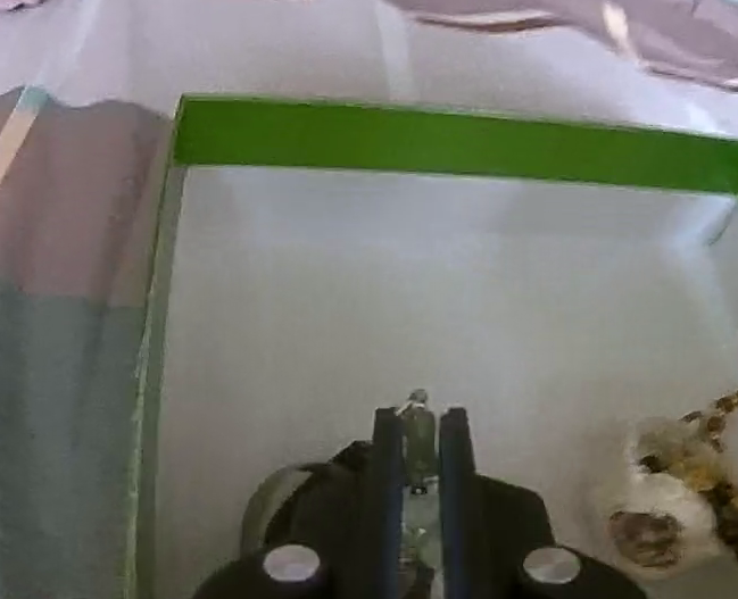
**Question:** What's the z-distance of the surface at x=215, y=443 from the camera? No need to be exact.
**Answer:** 24 centimetres.

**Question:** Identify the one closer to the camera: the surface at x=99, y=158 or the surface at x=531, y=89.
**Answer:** The surface at x=99, y=158.

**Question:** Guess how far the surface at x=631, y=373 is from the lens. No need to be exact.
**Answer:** 29 centimetres.

